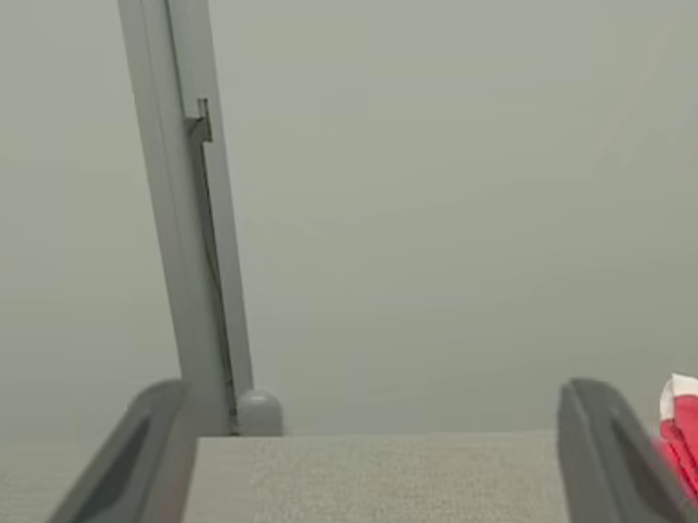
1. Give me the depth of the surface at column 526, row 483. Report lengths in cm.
Maybe 41.9 cm.
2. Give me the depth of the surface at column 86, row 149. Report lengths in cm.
Maybe 74.8 cm.
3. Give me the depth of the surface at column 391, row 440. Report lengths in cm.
Maybe 48.4 cm.
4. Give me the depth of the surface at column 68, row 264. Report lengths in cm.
Maybe 78.2 cm.
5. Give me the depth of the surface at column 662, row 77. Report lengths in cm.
Maybe 68.5 cm.
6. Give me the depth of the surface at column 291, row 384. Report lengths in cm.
Maybe 80.5 cm.
